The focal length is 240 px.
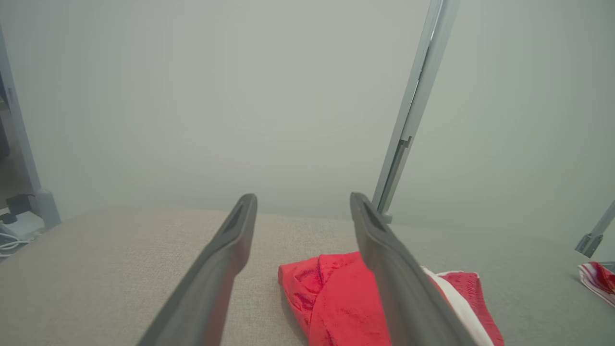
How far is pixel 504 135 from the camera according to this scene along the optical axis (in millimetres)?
711

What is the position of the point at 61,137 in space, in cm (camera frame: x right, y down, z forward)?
(-62.0, -11.6, 57.0)

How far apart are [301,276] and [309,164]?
0.452 metres

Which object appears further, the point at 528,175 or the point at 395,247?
the point at 528,175

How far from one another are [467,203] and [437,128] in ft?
1.018

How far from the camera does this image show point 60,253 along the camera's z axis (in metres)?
0.292

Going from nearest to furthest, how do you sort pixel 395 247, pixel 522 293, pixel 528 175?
pixel 395 247, pixel 522 293, pixel 528 175

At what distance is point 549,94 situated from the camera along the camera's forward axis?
26.34 inches

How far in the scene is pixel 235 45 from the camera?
539mm

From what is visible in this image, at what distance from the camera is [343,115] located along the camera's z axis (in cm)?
63.7

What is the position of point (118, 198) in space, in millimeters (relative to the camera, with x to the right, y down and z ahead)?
(-530, 42, 654)

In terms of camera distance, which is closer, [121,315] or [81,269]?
[121,315]

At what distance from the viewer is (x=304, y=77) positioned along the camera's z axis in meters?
0.586

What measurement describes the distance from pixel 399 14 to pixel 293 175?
484mm

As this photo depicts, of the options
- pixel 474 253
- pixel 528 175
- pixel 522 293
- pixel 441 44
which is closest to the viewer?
pixel 522 293

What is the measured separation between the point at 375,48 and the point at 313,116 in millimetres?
224

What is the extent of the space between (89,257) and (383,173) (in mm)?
685

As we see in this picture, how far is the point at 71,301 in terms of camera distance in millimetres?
227

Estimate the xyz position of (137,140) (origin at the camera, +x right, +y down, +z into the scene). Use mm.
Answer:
(-435, -111, 597)

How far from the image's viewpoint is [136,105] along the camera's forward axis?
56.4 centimetres

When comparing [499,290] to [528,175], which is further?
[528,175]

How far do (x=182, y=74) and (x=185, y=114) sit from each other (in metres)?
0.093

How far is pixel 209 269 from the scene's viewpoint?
0.225 ft
